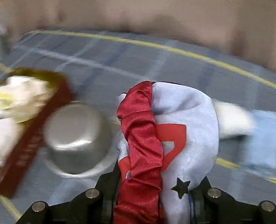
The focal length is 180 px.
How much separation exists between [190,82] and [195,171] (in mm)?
280

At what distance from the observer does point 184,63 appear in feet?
1.234

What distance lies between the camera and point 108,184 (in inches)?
3.51

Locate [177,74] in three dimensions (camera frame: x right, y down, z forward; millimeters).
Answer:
(79, -76, 358)

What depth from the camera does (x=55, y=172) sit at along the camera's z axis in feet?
0.779

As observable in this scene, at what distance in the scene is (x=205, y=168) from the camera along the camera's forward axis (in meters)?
0.089

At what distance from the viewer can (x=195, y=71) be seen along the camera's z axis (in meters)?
0.362

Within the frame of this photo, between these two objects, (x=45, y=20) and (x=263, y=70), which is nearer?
(x=263, y=70)

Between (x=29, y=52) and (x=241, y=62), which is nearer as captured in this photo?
(x=241, y=62)

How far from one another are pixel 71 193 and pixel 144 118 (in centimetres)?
18.3

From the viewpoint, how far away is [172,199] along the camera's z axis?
0.081 meters

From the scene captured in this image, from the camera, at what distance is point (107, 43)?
452mm

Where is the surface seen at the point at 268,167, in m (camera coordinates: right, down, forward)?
(0.171, 0.076, 0.188)

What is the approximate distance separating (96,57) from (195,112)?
368 millimetres

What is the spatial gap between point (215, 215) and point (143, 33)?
449 mm

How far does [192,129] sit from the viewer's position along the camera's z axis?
9.7 centimetres
